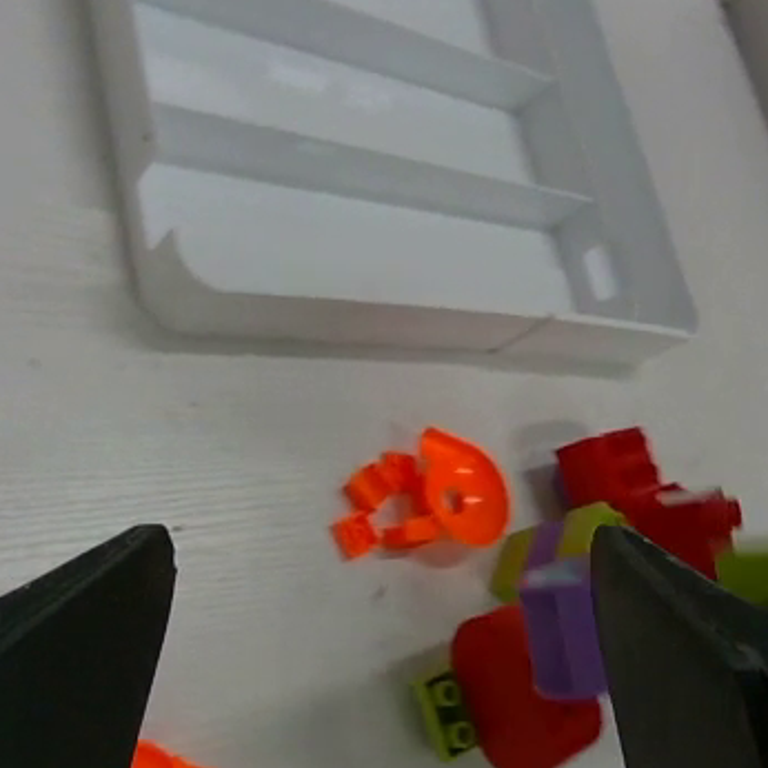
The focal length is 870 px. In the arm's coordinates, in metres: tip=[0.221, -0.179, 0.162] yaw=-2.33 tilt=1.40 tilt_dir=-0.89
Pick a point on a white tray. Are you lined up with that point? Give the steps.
White tray: pixel (385, 194)
Where the gripper would land if it went straight down: (90, 695)
Gap right in the picture ≈ 0.096 m
Gap up in the picture ≈ 0.244 m
Picture right, in the arm's axes = (cos(yaw), sin(yaw)) = (cos(-2.33), sin(-2.33)) = (-0.688, -0.725)
Picture up, in the arm's axes = (-sin(yaw), cos(yaw)) = (0.725, -0.688)
Move = gap right × picture right + gap up × picture up = 0.096 × (-0.688, -0.725) + 0.244 × (0.725, -0.688) = (0.111, -0.237) m
Goal = tip + move = (0.221, -0.179) + (0.111, -0.237) = (0.332, -0.416) m
Distance to move = √(0.111² + (-0.237)²) = 0.262 m
Lined up (within 0.02 m)? 0.262 ≥ 0.02, so no
